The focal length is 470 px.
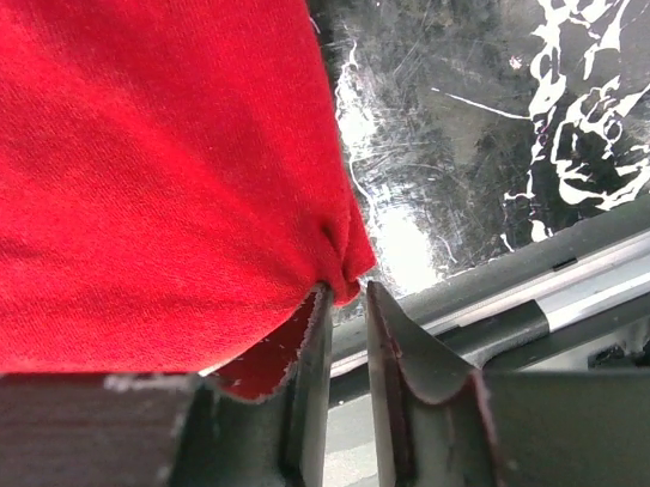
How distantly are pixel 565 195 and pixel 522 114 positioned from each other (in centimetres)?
3.7

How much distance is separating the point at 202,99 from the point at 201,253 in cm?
4.1

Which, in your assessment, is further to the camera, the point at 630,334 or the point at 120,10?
the point at 630,334

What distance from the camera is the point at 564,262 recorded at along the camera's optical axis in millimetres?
196

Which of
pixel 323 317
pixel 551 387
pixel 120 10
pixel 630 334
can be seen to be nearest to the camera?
pixel 551 387

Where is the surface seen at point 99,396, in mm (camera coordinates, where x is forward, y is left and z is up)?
(34, 16, -11)

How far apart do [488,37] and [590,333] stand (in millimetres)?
133

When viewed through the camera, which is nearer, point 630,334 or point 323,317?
point 323,317

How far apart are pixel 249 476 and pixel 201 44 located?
0.279 ft

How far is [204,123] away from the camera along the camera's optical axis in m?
0.109

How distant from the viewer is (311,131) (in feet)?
0.374

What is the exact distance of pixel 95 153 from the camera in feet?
0.353

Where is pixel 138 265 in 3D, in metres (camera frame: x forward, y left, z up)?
(0.126, 0.049, -0.006)

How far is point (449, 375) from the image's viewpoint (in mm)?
76

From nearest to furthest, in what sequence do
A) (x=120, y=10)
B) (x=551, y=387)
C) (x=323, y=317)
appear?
(x=551, y=387) → (x=120, y=10) → (x=323, y=317)

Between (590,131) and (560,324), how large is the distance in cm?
8.9

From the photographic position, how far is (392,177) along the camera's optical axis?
133 millimetres

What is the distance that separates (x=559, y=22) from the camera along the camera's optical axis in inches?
4.43

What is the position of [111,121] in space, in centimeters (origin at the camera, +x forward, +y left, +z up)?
(10.5, 4.7, 2.7)

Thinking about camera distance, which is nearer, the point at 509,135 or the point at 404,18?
the point at 404,18

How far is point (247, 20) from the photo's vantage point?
3.84 inches

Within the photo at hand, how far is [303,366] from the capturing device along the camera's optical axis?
8.3cm

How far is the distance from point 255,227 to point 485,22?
77 mm
